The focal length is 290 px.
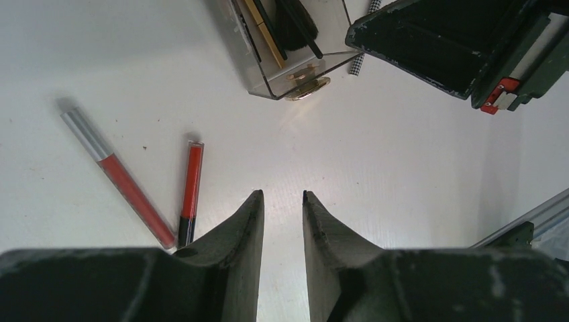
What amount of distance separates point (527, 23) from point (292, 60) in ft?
0.554

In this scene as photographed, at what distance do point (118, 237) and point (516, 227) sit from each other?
0.605 m

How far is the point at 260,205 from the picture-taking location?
0.399 ft

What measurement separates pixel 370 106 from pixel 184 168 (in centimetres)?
20.2

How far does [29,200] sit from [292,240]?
0.751 ft

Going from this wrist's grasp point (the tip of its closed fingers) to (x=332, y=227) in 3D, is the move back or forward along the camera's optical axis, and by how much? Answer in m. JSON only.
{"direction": "back", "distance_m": 0.055}

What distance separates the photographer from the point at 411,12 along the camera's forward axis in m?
0.158

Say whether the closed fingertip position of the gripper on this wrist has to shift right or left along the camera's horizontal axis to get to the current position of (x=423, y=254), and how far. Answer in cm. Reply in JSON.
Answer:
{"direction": "right", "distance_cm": 1.8}

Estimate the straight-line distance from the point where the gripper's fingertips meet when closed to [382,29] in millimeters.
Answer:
114

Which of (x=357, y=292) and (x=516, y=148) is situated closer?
(x=357, y=292)

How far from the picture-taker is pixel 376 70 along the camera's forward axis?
30.6 cm

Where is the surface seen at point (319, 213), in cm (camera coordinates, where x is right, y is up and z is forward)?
(1.2, -1.9, 10.7)

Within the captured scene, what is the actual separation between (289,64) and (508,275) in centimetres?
25.1

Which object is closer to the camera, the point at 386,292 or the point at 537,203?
the point at 386,292

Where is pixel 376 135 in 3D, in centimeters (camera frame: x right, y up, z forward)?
(10.3, 3.1, 32.7)

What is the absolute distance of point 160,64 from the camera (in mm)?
222

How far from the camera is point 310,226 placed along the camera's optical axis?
0.099 m

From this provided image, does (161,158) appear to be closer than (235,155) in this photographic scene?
Yes

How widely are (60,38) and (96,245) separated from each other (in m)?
0.158

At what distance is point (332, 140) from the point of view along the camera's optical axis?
1.000 feet

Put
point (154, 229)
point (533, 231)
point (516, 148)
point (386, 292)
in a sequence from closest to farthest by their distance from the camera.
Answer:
point (386, 292) → point (154, 229) → point (516, 148) → point (533, 231)

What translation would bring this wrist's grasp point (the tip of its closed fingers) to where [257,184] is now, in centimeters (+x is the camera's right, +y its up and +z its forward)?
(-2.6, -0.4, 13.2)

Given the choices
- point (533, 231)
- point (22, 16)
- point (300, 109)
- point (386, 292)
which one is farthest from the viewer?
point (533, 231)

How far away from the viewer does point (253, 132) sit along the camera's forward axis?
26.7cm

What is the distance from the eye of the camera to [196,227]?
0.266 meters

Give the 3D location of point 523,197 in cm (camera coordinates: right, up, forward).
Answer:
(41.2, -6.1, 49.4)

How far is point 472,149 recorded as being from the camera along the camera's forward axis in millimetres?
405
